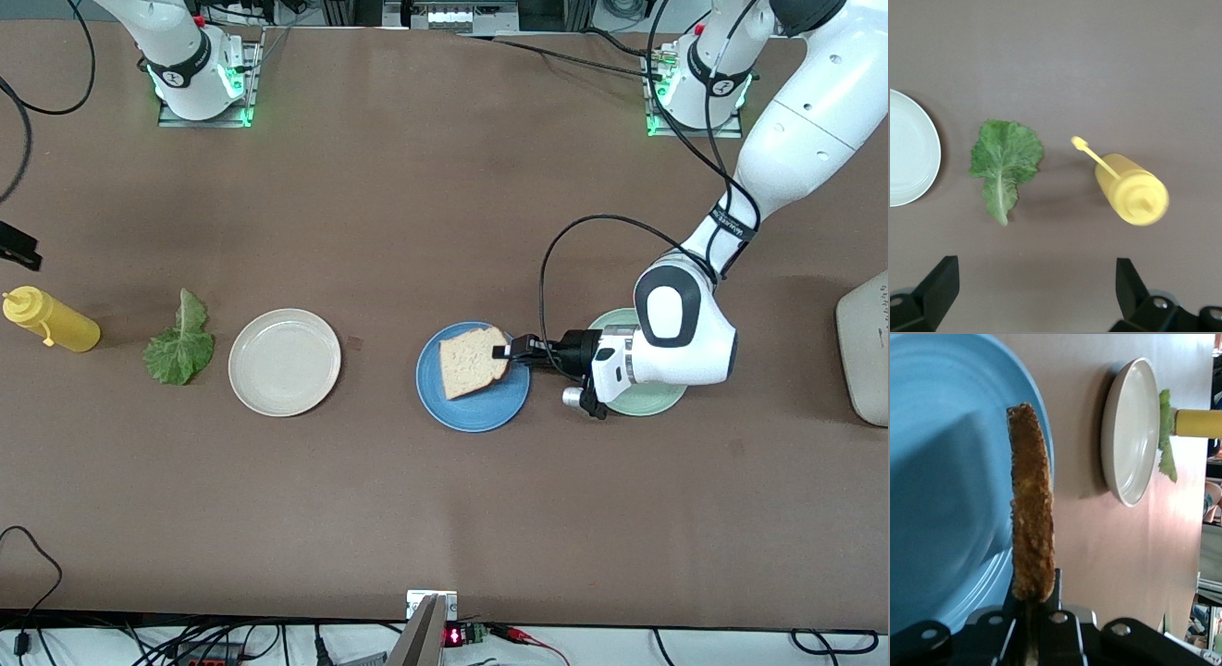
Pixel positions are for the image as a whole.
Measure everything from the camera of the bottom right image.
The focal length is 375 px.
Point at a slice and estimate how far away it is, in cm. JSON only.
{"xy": [1032, 502], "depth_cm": 12.6}
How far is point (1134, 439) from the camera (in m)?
0.571
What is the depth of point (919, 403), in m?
0.206
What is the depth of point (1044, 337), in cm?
33.4
